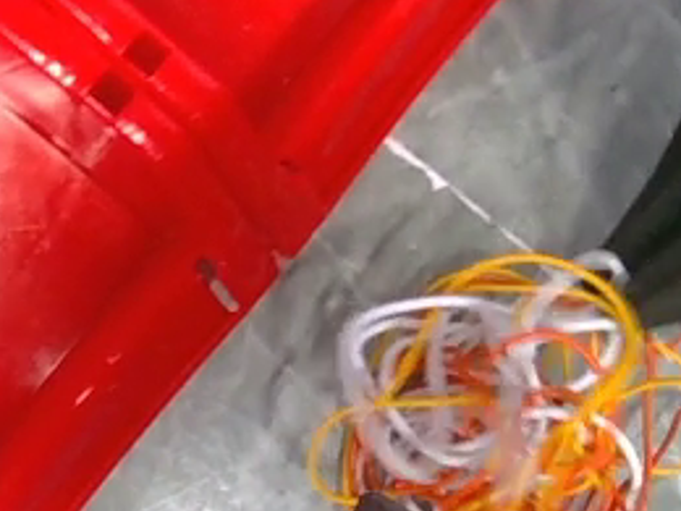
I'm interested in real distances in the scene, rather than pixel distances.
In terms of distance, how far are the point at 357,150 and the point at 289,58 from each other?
0.045 metres

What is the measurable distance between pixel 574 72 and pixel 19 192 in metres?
0.159

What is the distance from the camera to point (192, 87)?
202 millimetres

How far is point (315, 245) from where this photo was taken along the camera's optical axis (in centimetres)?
29.0

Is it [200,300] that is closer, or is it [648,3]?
[200,300]

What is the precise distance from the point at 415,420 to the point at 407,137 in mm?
78

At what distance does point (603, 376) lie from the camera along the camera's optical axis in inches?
11.39

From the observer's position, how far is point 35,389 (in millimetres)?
264

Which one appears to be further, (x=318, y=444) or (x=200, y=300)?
(x=318, y=444)

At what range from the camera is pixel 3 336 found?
26.2 centimetres

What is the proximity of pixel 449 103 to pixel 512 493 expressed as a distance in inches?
4.27

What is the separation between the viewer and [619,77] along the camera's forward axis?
12.50 inches

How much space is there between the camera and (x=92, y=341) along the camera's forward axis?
24.6 cm

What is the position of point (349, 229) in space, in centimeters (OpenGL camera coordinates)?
(0.2, 0.7, -29.3)

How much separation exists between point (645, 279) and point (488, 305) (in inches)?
1.52

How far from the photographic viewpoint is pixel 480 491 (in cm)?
28.4

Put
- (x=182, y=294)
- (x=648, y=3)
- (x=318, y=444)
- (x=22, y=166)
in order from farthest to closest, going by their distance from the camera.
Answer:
1. (x=648, y=3)
2. (x=318, y=444)
3. (x=22, y=166)
4. (x=182, y=294)

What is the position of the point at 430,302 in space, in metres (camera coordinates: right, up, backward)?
(0.023, -0.013, -0.285)

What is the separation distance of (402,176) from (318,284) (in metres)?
0.038

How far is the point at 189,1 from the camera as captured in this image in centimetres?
27.9

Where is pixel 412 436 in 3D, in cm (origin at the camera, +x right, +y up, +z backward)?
(1.9, -4.9, -28.2)

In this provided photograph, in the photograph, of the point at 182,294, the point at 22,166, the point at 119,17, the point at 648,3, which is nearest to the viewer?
the point at 119,17
